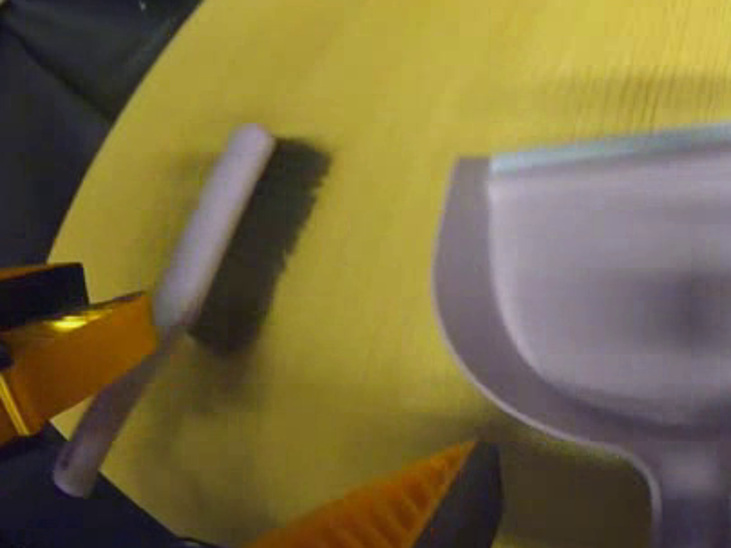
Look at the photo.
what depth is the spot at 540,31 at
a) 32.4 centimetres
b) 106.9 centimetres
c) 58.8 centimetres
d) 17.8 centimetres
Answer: a
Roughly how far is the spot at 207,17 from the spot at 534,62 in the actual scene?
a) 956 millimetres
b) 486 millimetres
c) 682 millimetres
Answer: b
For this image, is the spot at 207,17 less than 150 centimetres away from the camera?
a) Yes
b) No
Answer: a
